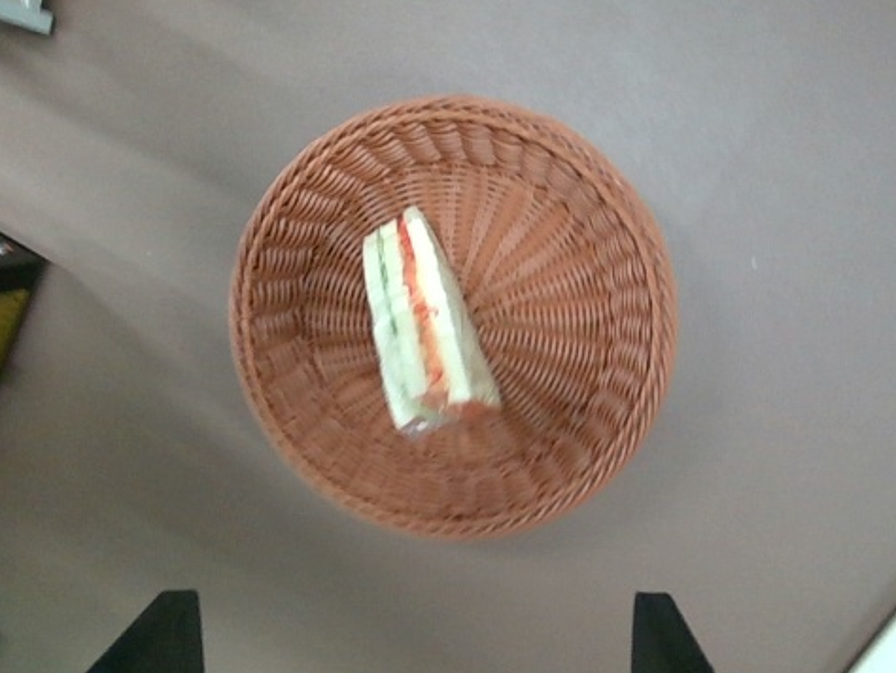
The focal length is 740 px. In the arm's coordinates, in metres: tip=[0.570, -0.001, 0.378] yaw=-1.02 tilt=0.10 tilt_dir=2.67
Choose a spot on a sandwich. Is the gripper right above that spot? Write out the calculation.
Sandwich: pixel (422, 324)
Where the gripper would land: (500, 330)
Gap right in the image ≈ -0.043 m
Gap up in the image ≈ 0.017 m
Image right, in the arm's axes = (cos(yaw), sin(yaw)) = (cos(-1.02), sin(-1.02)) = (0.523, -0.852)
Image up, in the arm's axes = (-sin(yaw), cos(yaw)) = (0.852, 0.523)
Move = gap right × image right + gap up × image up = -0.043 × (0.523, -0.852) + 0.017 × (0.852, 0.523) = (-0.008, 0.046) m
New position = tip + move = (0.570, -0.001) + (-0.008, 0.046) = (0.562, 0.045) m
Distance to move = √((-0.008)² + 0.046²) = 0.047 m
Lined up (within 0.02 m)? 0.047 ≥ 0.02, so no
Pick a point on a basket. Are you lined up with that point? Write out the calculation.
Basket: pixel (577, 282)
Where the gripper would land: (500, 330)
Gap right in the image ≈ 0.052 m
Gap up in the image ≈ 0.034 m
Image right, in the arm's axes = (cos(yaw), sin(yaw)) = (cos(-1.02), sin(-1.02)) = (0.523, -0.852)
Image up, in the arm's axes = (-sin(yaw), cos(yaw)) = (0.852, 0.523)
Move = gap right × image right + gap up × image up = 0.052 × (0.523, -0.852) + 0.034 × (0.852, 0.523) = (0.056, -0.027) m
New position = tip + move = (0.570, -0.001) + (0.056, -0.027) = (0.626, -0.028) m
Distance to move = √(0.056² + (-0.027)²) = 0.062 m
Lined up (within 0.02 m)? 0.062 ≥ 0.02, so no
